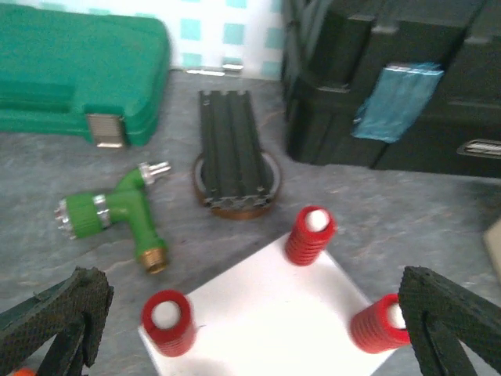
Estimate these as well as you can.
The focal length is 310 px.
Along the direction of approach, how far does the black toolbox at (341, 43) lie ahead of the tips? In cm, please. about 19.7 centimeters
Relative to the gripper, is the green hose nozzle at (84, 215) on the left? yes
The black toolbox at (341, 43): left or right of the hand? right
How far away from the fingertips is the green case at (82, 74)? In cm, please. about 33.9 centimeters
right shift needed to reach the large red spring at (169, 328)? no
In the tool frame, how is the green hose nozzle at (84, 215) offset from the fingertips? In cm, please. left by 14.4 centimeters, down by 5.4 centimeters, forward by 14.4 centimeters
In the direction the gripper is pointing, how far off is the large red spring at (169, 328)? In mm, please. about 51 millimeters
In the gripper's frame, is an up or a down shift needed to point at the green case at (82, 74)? up
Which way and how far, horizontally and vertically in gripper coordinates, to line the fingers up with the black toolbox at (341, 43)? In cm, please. right by 6.6 centimeters, up by 7.4 centimeters
